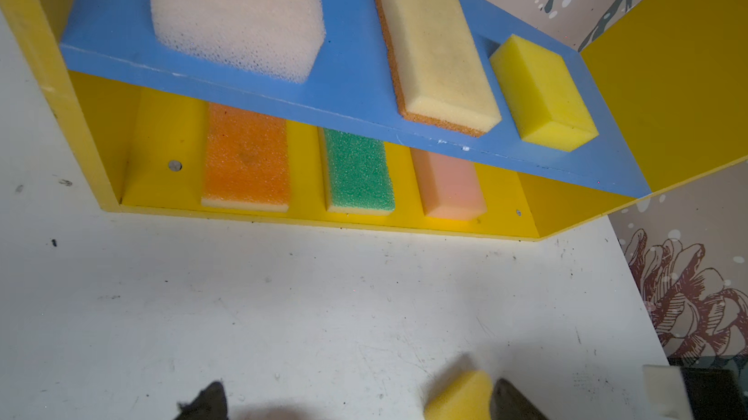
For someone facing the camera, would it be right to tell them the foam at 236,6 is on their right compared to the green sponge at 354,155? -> yes
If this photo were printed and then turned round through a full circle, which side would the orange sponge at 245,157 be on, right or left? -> left
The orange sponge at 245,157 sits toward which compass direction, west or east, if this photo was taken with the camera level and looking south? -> east
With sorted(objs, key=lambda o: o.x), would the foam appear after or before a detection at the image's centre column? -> before
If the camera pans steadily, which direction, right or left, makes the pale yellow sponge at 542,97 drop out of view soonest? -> left
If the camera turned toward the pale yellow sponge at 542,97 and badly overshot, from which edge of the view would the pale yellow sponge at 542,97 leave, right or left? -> left
